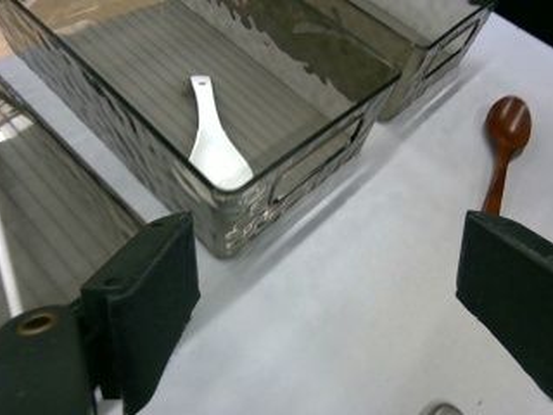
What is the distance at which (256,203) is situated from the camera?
0.20 meters

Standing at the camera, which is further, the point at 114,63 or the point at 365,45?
the point at 114,63

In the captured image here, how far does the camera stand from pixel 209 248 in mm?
231

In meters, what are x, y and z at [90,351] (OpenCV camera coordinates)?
(-0.031, 0.024, 0.065)

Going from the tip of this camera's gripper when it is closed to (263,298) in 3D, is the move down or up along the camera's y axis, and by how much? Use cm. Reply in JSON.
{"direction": "down", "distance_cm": 4.7}

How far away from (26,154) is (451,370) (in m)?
0.30

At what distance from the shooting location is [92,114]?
24.6 centimetres

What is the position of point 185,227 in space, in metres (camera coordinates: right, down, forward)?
(-0.021, 0.005, 0.090)

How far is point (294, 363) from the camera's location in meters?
0.21

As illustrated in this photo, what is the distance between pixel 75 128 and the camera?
272mm

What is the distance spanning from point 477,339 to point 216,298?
166 mm

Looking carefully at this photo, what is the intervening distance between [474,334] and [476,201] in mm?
109

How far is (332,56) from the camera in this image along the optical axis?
272 millimetres

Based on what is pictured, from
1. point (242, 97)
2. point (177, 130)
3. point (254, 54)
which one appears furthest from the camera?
point (254, 54)

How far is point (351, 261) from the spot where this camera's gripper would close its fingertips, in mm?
141

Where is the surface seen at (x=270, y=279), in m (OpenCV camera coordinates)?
(-0.003, 0.044, 0.233)

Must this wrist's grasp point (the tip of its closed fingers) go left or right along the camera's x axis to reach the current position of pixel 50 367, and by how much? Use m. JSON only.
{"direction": "left", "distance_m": 0.048}

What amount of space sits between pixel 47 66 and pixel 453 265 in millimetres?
307

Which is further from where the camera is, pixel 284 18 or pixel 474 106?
pixel 474 106

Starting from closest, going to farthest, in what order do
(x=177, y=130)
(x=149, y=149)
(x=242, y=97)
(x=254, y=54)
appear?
(x=149, y=149) < (x=177, y=130) < (x=242, y=97) < (x=254, y=54)

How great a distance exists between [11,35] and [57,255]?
0.556 ft

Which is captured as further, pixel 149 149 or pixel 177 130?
pixel 177 130

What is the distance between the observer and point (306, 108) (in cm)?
31.3

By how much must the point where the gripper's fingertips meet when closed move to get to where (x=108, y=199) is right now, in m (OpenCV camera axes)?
(-0.095, -0.011, 0.066)

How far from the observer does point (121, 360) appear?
0.07 metres

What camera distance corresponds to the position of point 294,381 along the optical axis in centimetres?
20.5

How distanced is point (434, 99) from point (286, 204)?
204mm
